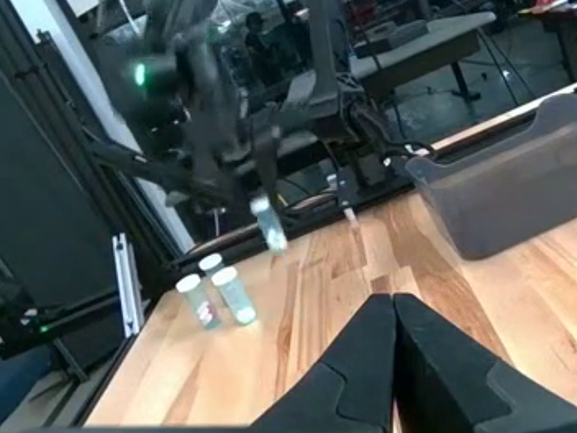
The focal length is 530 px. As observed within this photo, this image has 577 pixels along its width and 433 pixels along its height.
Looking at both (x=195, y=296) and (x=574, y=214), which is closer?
(x=574, y=214)

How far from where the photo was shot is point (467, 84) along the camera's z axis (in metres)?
3.33

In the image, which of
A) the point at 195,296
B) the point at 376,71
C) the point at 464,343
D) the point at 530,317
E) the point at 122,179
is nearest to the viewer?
the point at 464,343

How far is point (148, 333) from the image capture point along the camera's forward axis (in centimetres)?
68.2

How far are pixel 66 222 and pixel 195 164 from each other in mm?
2474

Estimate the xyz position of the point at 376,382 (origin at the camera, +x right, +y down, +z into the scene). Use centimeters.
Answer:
(1.1, 2.1, 6.7)

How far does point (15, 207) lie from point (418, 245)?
106.92 inches

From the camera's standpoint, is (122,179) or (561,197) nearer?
(561,197)

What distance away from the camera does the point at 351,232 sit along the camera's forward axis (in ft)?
2.24

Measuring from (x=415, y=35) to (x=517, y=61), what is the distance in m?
2.52

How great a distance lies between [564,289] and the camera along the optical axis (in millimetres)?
380

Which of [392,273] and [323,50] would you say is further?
[323,50]

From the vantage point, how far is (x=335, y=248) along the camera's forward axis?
663 mm

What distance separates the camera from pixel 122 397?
0.56m

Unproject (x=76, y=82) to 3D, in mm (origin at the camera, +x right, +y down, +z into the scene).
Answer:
(-1283, -817, 3407)

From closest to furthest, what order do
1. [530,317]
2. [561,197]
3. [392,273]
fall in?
[530,317], [561,197], [392,273]

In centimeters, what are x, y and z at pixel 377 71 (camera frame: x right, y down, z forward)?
(18.2, -29.2, 105.8)

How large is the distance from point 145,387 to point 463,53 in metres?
0.86

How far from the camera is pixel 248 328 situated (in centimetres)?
56.9

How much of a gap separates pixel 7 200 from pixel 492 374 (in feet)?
10.18

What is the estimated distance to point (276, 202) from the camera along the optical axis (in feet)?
2.02

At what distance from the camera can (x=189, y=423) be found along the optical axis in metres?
0.46

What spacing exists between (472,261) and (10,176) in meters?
2.82
